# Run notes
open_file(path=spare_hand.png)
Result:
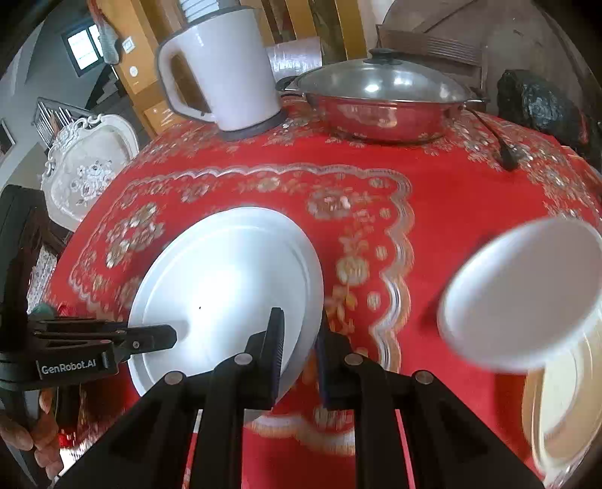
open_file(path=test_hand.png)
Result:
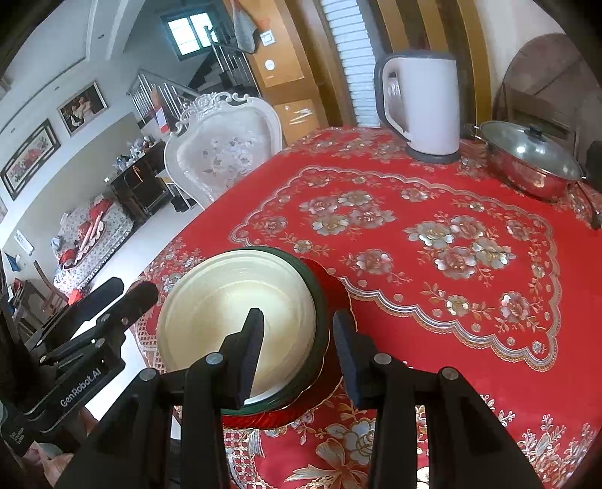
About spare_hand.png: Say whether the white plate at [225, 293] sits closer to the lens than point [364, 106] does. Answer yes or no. Yes.
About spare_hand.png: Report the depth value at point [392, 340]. That's 148 millimetres.
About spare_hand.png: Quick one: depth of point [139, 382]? Looks like 114 millimetres.
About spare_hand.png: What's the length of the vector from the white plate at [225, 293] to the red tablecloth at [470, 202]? Looks like 258 millimetres.
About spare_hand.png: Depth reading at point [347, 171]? 255 millimetres, roughly.
